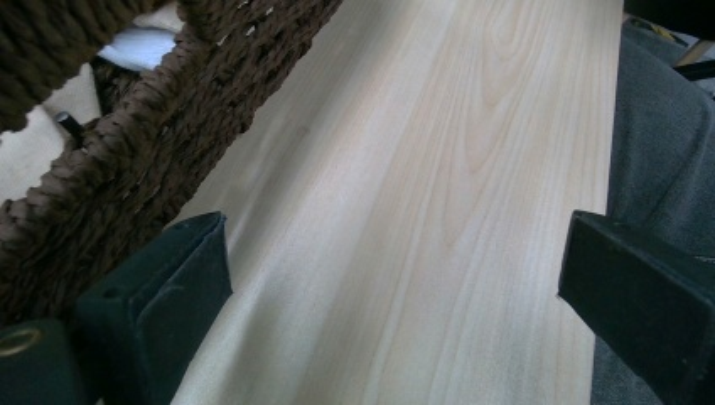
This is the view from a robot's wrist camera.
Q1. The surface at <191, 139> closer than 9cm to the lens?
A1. No.

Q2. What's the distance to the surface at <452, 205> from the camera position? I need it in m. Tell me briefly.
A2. The z-distance from the camera to the surface at <452, 205> is 0.165m.

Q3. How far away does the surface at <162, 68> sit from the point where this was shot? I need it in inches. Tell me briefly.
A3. The surface at <162, 68> appears at a camera distance of 3.6in.

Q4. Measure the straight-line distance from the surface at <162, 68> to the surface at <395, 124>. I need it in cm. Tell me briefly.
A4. Straight-line distance, the surface at <162, 68> to the surface at <395, 124>: 10.8cm.

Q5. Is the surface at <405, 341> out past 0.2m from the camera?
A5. No.

